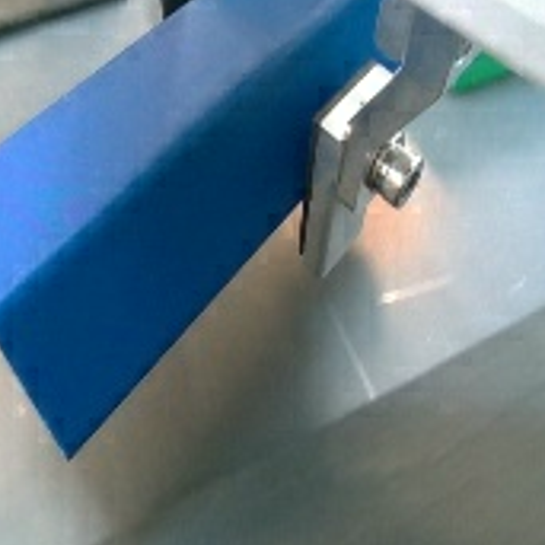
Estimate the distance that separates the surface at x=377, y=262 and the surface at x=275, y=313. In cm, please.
A string stretched from the surface at x=377, y=262 to the surface at x=275, y=313 would measure 4.2cm.
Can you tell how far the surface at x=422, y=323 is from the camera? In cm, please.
Looking through the camera, the surface at x=422, y=323 is about 17.8cm away.
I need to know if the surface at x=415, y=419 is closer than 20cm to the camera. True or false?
True.
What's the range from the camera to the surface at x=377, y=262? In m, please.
The surface at x=377, y=262 appears at a camera distance of 0.189m.
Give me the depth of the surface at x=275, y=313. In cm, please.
The depth of the surface at x=275, y=313 is 17.6cm.
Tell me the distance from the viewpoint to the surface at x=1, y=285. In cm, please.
From the lens, the surface at x=1, y=285 is about 7.7cm away.
